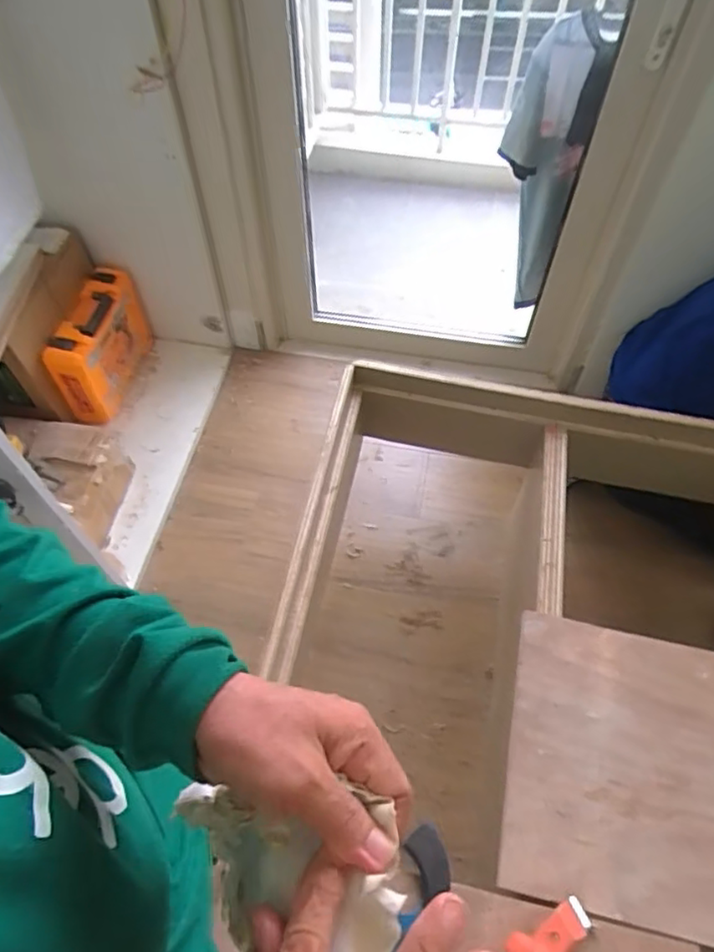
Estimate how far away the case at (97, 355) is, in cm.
164.5
